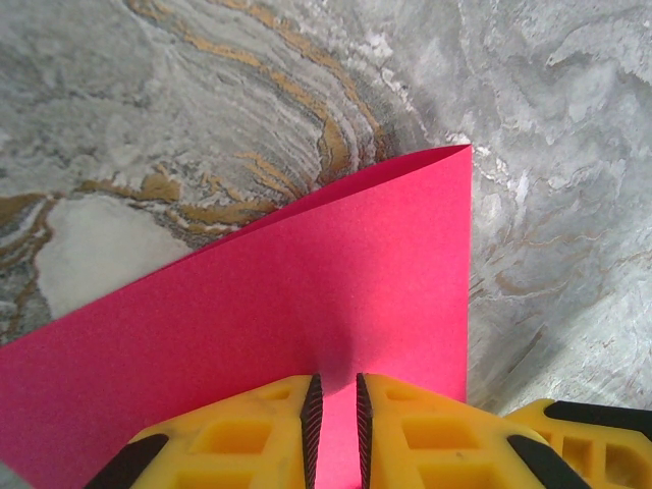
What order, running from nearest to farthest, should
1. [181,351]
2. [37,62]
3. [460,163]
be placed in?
1. [37,62]
2. [181,351]
3. [460,163]

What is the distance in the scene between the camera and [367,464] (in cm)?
7.1

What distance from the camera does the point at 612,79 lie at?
122mm

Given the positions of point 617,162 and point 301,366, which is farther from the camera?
point 617,162

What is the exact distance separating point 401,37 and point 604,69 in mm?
82

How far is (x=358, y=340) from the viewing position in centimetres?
9.0

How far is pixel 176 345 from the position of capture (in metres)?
0.067

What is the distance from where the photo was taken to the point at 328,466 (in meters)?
0.104

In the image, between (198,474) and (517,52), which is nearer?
(198,474)

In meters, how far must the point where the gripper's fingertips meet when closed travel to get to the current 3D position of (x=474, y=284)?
0.053

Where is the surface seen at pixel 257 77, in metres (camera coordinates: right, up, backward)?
(-0.012, 0.026, -0.062)

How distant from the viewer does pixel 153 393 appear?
0.068 m

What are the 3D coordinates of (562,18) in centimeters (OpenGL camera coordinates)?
(5.8, 5.7, -9.9)

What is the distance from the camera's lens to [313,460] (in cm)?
8.4

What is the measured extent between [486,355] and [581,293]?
6.2cm

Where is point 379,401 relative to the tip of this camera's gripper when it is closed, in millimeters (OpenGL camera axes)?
(8, 6, 19)

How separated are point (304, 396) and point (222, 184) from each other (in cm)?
4.2

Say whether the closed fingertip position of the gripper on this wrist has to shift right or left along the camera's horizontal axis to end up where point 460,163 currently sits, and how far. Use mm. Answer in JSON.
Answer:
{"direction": "right", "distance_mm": 27}

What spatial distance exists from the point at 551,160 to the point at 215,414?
0.113 meters

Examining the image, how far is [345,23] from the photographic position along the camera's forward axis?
2.65 inches

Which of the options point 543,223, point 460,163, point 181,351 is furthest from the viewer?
point 543,223

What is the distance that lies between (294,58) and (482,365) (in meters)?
0.117

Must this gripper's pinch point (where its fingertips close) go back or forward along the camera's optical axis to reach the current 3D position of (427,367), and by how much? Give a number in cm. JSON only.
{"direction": "forward", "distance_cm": 1.7}

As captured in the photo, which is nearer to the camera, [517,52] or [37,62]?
[37,62]

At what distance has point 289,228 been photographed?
2.77 inches

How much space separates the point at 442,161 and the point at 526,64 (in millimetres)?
38

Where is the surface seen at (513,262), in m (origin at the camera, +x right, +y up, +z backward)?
(0.058, -0.005, -0.125)
